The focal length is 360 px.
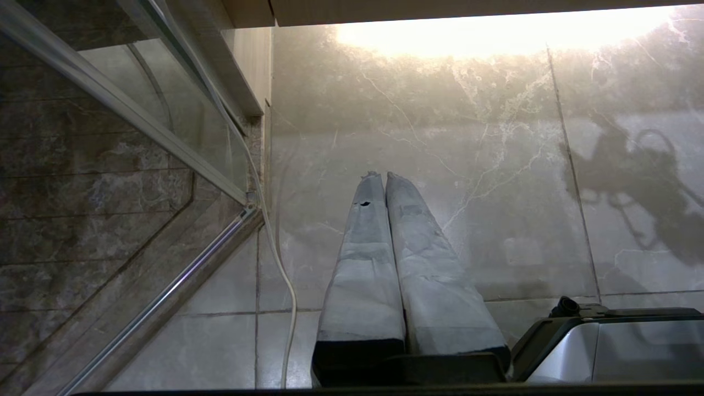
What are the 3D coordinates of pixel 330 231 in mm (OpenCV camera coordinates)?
(-38, 45, 608)

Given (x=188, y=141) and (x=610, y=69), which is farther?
(x=610, y=69)

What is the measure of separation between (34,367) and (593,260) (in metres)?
0.897

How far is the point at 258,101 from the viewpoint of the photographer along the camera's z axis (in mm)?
576

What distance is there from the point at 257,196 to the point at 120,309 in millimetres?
269

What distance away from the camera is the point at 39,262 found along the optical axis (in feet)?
1.902

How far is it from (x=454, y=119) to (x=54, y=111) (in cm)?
72.5

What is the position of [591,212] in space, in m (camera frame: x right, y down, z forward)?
(0.410, 0.013, 0.615)

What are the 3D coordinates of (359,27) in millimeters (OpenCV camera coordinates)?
(12, -324, 653)

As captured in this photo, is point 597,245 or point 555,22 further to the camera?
point 555,22

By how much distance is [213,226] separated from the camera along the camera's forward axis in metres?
0.569

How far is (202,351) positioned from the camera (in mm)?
558

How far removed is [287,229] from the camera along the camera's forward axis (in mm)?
608

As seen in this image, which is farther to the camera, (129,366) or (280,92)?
(280,92)

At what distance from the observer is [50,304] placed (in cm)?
56.5

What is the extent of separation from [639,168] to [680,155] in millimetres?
78

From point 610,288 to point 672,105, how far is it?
1.201 feet

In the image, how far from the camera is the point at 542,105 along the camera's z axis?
2.169 feet

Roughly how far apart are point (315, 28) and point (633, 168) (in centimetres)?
63.8

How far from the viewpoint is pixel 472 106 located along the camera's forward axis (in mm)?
661

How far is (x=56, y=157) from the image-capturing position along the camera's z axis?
623mm

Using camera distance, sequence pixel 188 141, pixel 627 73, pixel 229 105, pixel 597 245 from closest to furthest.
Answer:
pixel 188 141, pixel 229 105, pixel 597 245, pixel 627 73

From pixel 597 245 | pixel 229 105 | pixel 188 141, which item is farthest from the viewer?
pixel 597 245
